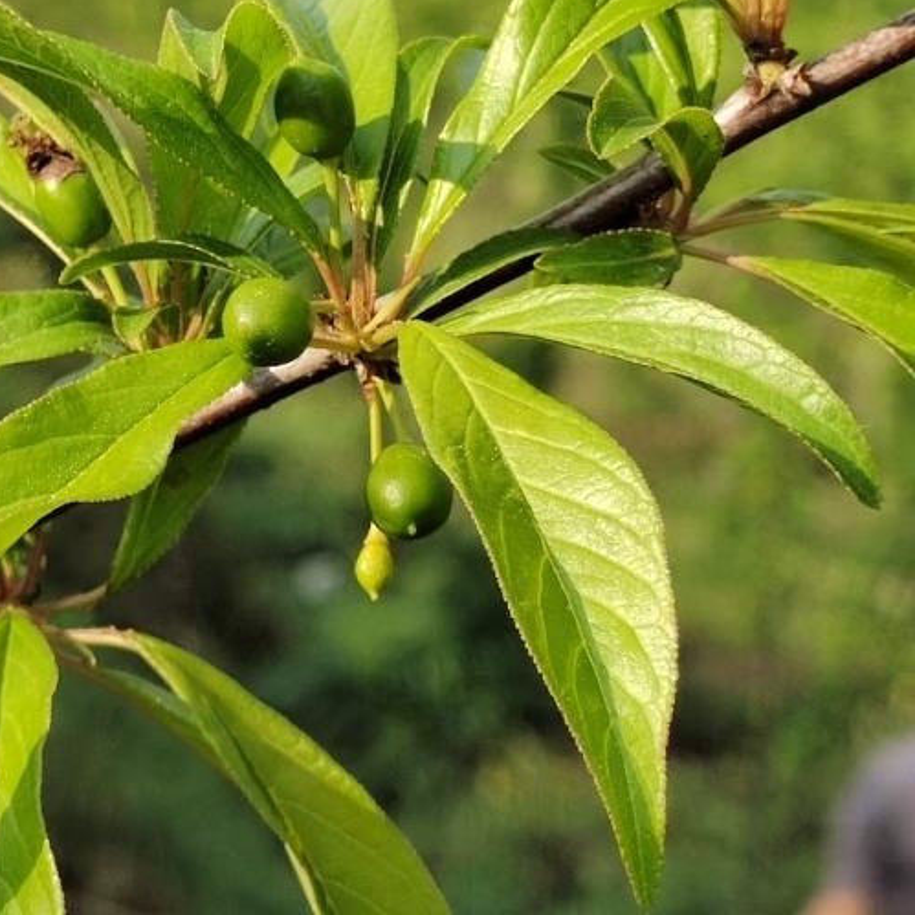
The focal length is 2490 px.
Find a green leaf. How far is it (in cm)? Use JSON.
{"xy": [55, 61], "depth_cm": 30.1}
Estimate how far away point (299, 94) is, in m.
0.321
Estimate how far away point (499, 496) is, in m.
0.289
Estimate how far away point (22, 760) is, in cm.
31.6
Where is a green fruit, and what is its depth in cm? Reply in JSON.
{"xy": [314, 109], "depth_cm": 32.0}
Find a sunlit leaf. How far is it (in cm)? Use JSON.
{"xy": [690, 358], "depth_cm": 29.5}
